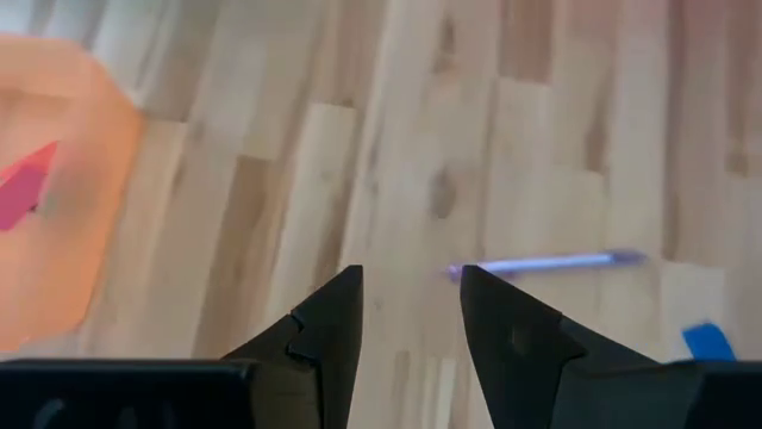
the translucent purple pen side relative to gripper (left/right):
right
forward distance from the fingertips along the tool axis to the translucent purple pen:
14.3 cm
